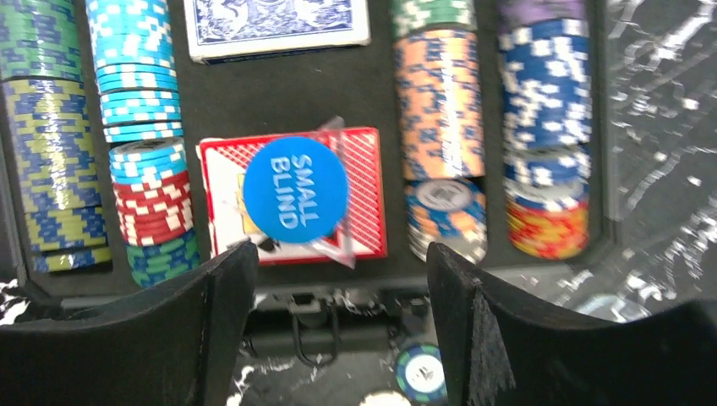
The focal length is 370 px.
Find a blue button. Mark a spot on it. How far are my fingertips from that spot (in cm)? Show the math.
Where the fingertips would meet: pixel (339, 250), depth ≈ 14.9 cm
Blue button: pixel (294, 179), depth ≈ 16.8 cm
Ahead = object depth − fingertip depth = 16.8 − 14.9 = 1.9 cm
Right of the fingertips ≈ -2.2 cm
Down from the fingertips ≈ -3.0 cm
Straight-line distance = √(ahead² + right² + down²) = √(1.9² + (-2.2)² + (-3.0)²) = 4.2 cm
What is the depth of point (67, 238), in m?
0.190
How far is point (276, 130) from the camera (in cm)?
19.0
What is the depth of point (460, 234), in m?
0.180
